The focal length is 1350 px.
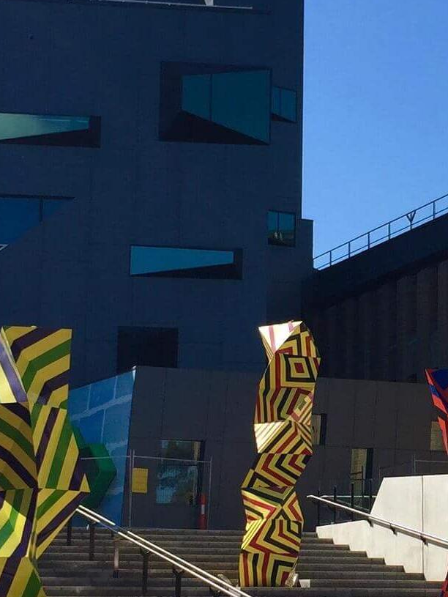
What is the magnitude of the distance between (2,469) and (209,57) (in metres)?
25.3

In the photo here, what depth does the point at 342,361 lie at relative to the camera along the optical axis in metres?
43.7

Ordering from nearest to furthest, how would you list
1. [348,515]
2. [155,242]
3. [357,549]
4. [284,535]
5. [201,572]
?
[201,572] → [284,535] → [357,549] → [348,515] → [155,242]

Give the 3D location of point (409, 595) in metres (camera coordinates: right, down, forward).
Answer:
(2.81, 4.49, 20.62)

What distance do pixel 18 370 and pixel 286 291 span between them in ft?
86.8

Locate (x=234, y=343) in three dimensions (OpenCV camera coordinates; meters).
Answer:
(0.30, 1.28, 38.77)

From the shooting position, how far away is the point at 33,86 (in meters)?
38.5

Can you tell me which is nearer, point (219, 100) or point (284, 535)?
point (284, 535)

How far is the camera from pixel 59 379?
18.3 meters

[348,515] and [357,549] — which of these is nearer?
[357,549]

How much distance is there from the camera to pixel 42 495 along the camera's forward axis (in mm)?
16465

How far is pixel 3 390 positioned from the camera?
16.7m

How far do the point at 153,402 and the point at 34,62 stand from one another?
1349cm

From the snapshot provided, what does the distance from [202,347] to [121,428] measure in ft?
29.8

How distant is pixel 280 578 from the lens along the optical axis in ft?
66.3

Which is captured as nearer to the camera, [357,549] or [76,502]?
[76,502]

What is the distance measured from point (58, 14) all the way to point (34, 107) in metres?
2.86

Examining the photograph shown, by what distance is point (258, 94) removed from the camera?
39813mm

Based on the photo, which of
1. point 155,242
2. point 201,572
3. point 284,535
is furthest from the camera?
point 155,242

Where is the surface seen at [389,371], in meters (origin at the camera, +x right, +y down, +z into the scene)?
(4.93, 2.18, 41.04)

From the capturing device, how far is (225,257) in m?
39.0

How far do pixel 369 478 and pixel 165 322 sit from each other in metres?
8.75

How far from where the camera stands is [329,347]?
4446 cm
